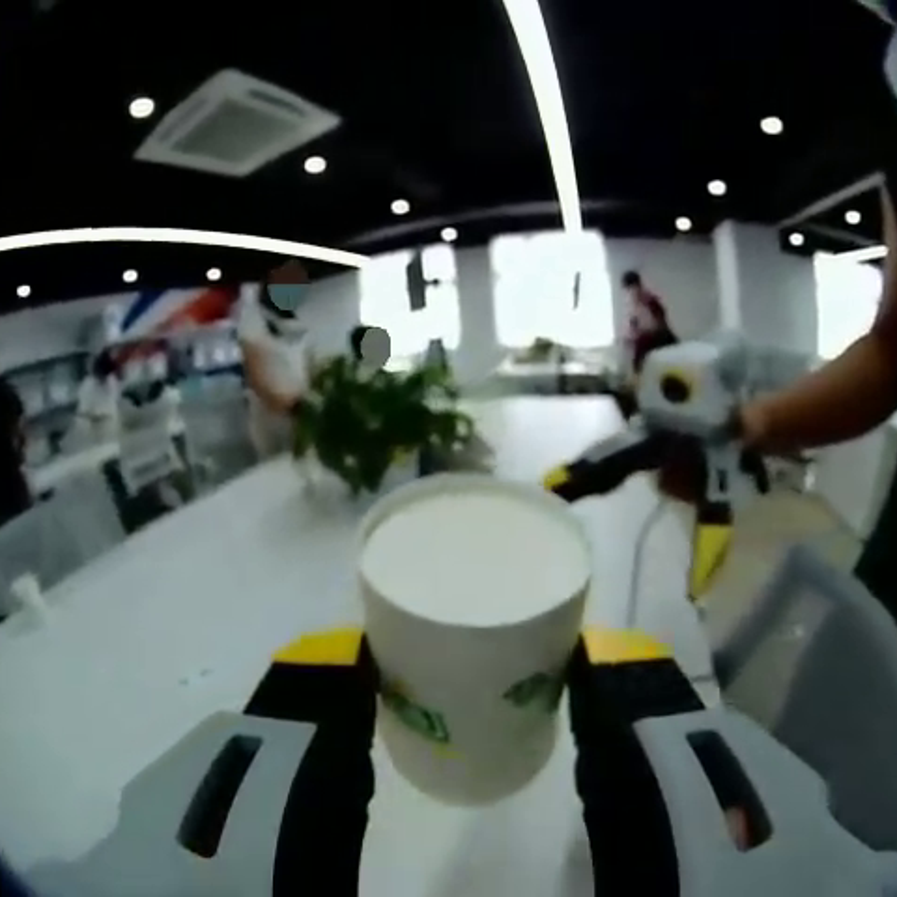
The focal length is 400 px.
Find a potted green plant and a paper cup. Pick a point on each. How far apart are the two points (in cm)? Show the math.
Potted green plant: at (365, 421), depth ≈ 73.7 cm
Paper cup: at (471, 593), depth ≈ 7.8 cm
Offset across the image ≈ 21.1 cm
Depth offset = 73.7 − 7.8 = 65.9 cm
Distance = √(offset across the image² + depth offset²) = √(21.1² + 65.9²) = 69.2 cm
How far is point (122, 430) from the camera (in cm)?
215.0
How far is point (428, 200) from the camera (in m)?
3.970
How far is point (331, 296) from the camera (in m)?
5.590
